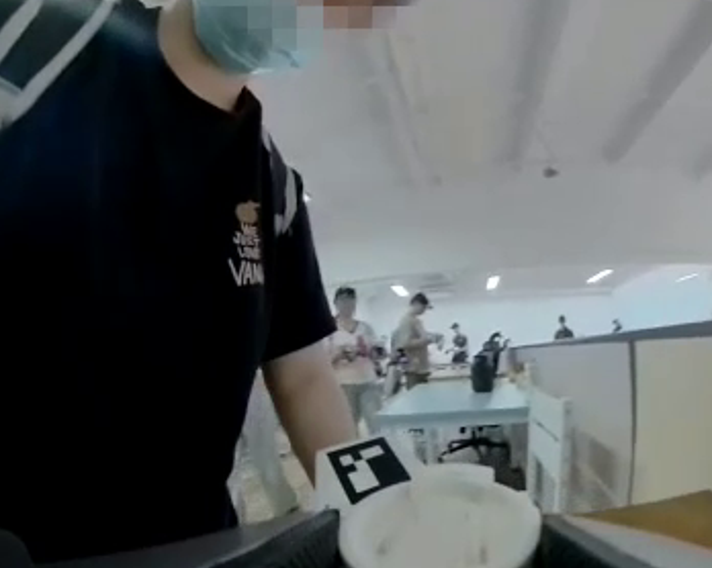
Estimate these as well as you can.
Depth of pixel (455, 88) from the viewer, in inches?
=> 112.7 in.
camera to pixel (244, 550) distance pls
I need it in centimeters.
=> 5.2 cm.
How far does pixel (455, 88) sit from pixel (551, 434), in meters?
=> 3.266 m.
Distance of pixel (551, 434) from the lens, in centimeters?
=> 66.4 cm.
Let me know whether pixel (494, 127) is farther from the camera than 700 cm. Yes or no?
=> No.
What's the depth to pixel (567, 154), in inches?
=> 129.5 in.
